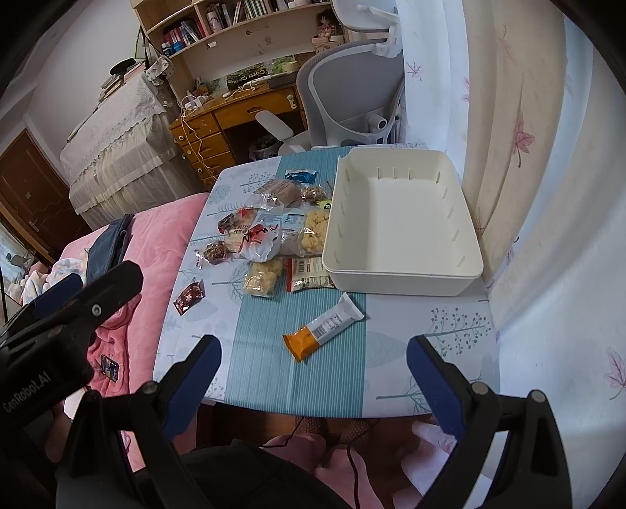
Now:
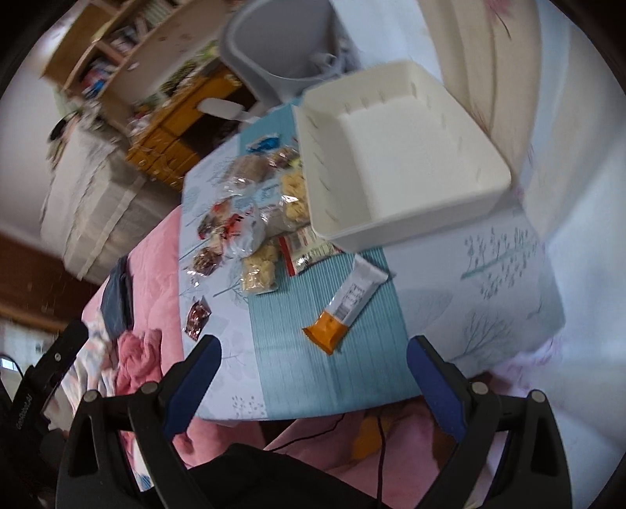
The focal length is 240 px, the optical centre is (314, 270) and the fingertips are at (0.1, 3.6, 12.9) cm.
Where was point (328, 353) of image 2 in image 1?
[297, 360]
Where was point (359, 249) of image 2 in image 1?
[349, 289]
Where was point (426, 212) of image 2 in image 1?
[408, 277]
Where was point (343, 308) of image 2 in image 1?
[321, 329]
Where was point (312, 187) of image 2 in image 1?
[331, 229]
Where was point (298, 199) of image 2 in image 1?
[315, 234]
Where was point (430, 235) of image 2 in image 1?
[406, 297]
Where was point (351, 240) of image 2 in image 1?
[347, 278]
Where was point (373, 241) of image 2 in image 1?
[362, 287]
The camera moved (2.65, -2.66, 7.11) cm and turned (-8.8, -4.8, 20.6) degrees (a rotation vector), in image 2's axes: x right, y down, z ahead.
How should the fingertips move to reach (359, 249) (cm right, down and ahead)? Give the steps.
In image 1: (349, 289)
Lens distortion: too large to triangulate
Estimated depth ≈ 31.1 cm
Right of the camera = (x - centre x) · depth / focal length = (359 - 314) · 31.1 / 240 = 5.8 cm
Down from the camera = (y - centre y) · depth / focal length = (249 - 270) · 31.1 / 240 = -2.7 cm
From the fingertips = (right, down, depth) - fingertips = (5.8, -2.7, 31.1) - (0.1, 3.6, 12.9) = (5.7, -6.3, 18.2) cm
Would closing now pinch that exact spot? no
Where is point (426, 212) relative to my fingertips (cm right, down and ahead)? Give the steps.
In image 1: (408, 277)
Lens distortion: too large to triangulate
Estimated depth ≈ 22.5 cm
Right of the camera ≈ 11.6 cm
Down from the camera ≈ -5.9 cm
From the fingertips = (right, down, depth) - fingertips = (11.6, -5.9, 22.5) - (0.1, 3.6, 12.9) = (11.5, -9.5, 9.6) cm
Would closing now pinch that exact spot? no
